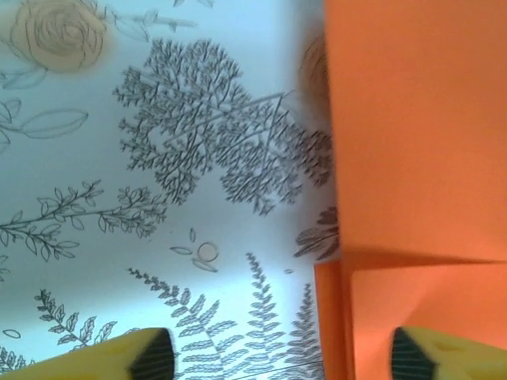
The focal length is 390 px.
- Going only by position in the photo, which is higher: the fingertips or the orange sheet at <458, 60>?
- In the photo, the orange sheet at <458, 60> appears higher than the fingertips.
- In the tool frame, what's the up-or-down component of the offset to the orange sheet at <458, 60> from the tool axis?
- In the wrist camera image, the vertical offset of the orange sheet at <458, 60> from the gripper's pointing line is 5.9cm up.
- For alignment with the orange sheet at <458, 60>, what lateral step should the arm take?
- Taken left-right from the claw, the orange sheet at <458, 60> is located 5.5cm right.
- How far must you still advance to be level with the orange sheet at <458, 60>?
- Depth-wise, along the approach, the orange sheet at <458, 60> lies in front of the fingers by 5.8cm.
